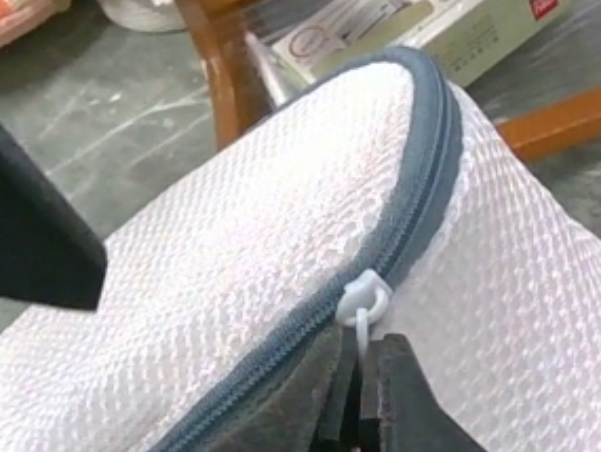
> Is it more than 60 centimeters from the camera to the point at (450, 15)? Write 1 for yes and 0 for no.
0
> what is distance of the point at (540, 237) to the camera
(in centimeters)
Approximately 17.7 centimeters
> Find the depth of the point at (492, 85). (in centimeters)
Approximately 38.6 centimeters
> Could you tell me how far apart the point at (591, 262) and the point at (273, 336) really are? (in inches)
Approximately 2.8 inches
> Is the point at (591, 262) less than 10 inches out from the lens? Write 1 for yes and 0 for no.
1
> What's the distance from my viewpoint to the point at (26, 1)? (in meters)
Approximately 0.515 meters
